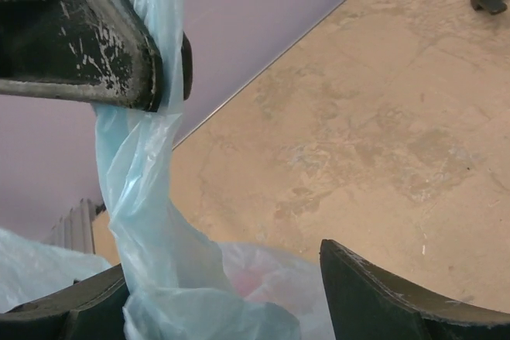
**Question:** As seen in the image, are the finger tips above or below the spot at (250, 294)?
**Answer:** Above.

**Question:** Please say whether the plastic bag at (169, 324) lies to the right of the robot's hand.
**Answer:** No.

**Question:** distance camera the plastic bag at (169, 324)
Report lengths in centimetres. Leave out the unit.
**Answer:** 8.4

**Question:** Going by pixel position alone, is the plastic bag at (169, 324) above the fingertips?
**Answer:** No.

